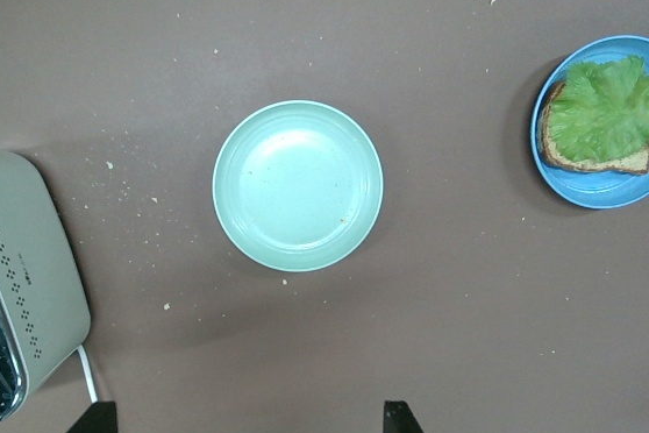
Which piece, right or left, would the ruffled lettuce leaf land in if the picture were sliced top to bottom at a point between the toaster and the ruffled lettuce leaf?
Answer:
right
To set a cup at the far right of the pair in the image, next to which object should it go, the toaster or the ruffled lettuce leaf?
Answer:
the ruffled lettuce leaf
